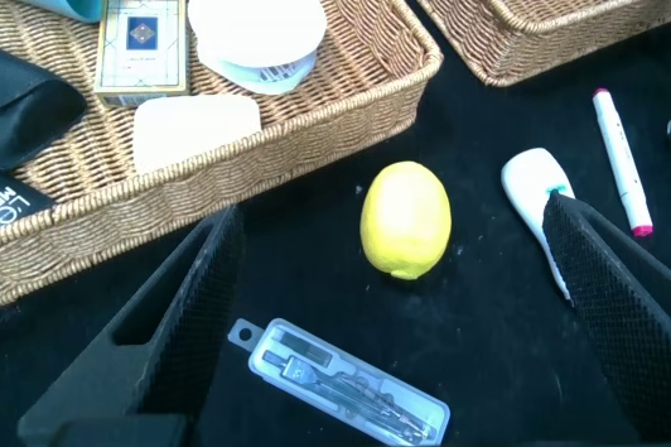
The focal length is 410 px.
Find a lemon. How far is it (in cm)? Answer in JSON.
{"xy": [406, 220], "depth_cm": 25.4}
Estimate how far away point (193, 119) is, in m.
0.281
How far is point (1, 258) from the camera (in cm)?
21.3
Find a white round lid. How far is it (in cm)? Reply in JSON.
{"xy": [260, 33], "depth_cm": 31.1}
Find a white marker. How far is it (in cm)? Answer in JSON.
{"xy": [627, 178], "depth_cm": 35.6}
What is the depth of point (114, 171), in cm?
28.6
